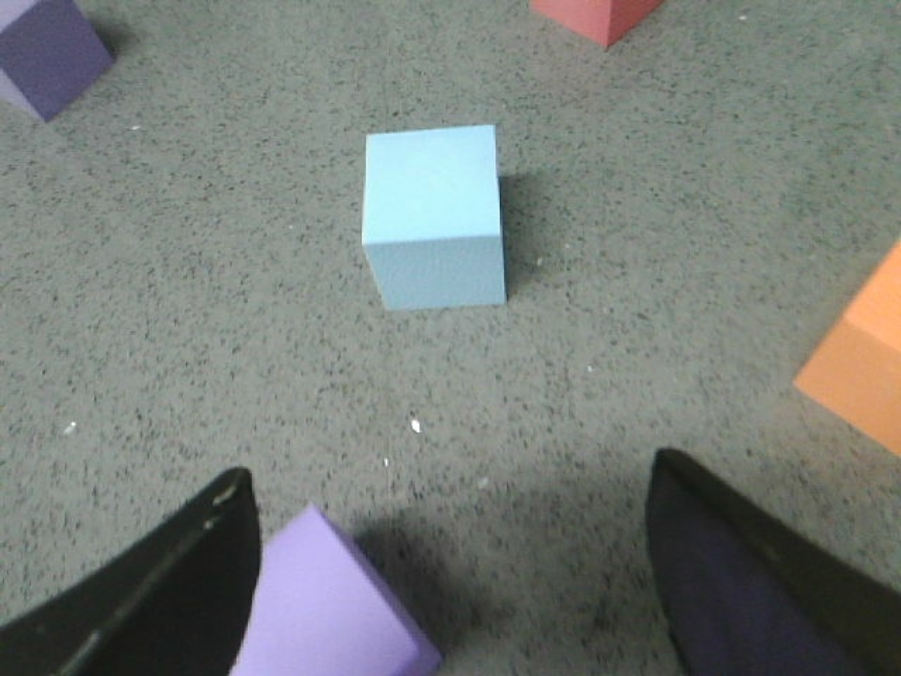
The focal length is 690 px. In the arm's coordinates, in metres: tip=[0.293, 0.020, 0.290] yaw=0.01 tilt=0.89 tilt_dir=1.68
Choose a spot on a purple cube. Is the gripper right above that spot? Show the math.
Purple cube: at (54, 55)
Where the gripper would land: (521, 635)
Offset right in the picture: about -0.256 m
Offset up in the picture: about 0.321 m
Picture right, in the arm's axes = (cos(yaw), sin(yaw)) = (cos(0.01), sin(0.01)) = (1.000, 0.010)
Picture up, in the arm's axes = (-sin(yaw), cos(yaw)) = (-0.010, 1.000)
Move = offset right * picture right + offset up * picture up = -0.256 * (1.000, 0.010) + 0.321 * (-0.010, 1.000) = (-0.259, 0.318) m
New position = tip + move = (0.293, 0.020) + (-0.259, 0.318) = (0.034, 0.338) m
Length of the move = sqrt((-0.259)^2 + 0.318^2) = 0.410 m
Lined up (within 0.02 m)? 0.410 >= 0.02, so no
